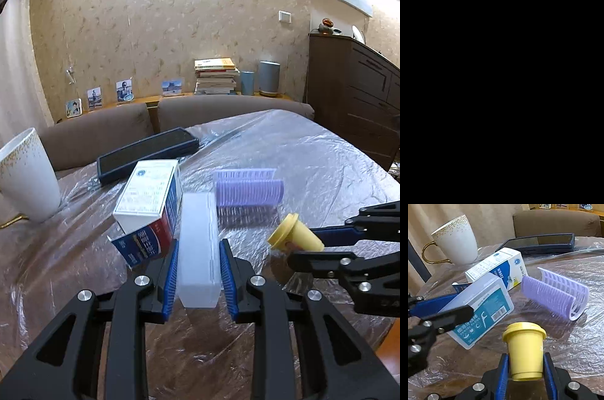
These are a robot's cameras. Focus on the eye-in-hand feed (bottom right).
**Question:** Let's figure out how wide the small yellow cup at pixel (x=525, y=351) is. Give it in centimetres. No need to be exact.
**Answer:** 3 centimetres

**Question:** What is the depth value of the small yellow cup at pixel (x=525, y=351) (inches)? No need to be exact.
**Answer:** 4 inches

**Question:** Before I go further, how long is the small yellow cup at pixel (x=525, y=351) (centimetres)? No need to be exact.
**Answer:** 4 centimetres

